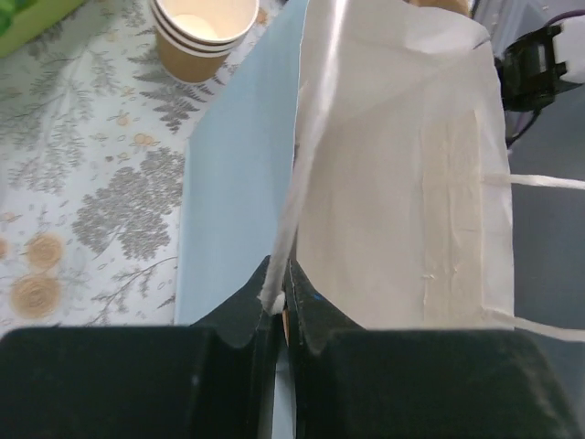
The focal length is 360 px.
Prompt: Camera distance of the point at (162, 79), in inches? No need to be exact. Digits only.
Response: 15

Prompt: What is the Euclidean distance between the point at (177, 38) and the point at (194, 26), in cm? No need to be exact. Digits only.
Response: 9

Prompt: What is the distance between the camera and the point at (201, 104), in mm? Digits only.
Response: 396

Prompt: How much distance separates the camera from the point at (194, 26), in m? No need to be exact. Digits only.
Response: 0.37

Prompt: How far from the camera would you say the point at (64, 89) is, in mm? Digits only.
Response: 347

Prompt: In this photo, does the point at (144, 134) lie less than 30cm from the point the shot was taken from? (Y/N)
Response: N

